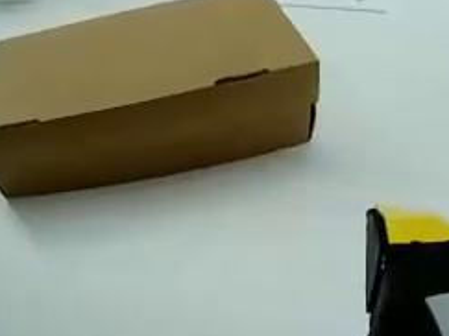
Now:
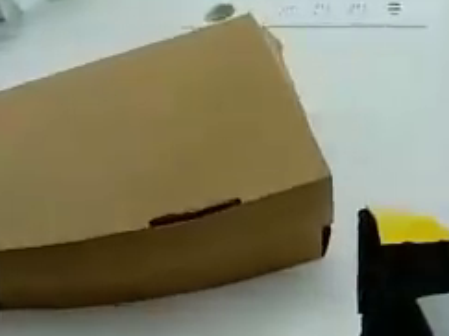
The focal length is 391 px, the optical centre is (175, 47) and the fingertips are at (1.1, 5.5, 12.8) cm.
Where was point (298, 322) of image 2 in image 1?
[295, 183]
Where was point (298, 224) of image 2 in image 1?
[293, 101]
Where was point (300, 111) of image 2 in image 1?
[298, 34]
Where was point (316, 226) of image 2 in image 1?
[306, 103]
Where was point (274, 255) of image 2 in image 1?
[273, 133]
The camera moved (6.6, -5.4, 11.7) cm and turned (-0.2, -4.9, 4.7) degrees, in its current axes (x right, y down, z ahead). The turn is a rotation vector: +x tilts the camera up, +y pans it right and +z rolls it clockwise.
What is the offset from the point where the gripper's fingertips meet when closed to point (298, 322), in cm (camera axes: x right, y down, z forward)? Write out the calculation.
Same point in image 1: (295, 183)
Lens distortion: too large to triangulate
Depth by eye ≈ 17.0 cm
Right of the camera ≈ 6.9 cm
Down from the camera ≈ 15.4 cm
Offset = (right, down, depth) − fingertips = (6.9, 15.4, 17.0) − (1.1, 5.5, 12.8) = (5.8, 9.9, 4.2) cm
Would the fingertips close on that exact spot? no
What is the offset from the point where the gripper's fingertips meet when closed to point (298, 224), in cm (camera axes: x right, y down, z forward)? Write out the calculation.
Same point in image 1: (293, 101)
Lens distortion: too large to triangulate
Depth by eye ≈ 16.8 cm
Right of the camera ≈ 5.9 cm
Down from the camera ≈ 8.6 cm
Offset = (right, down, depth) − fingertips = (5.9, 8.6, 16.8) − (1.1, 5.5, 12.8) = (4.8, 3.1, 4.0) cm
Would the fingertips close on that exact spot? no
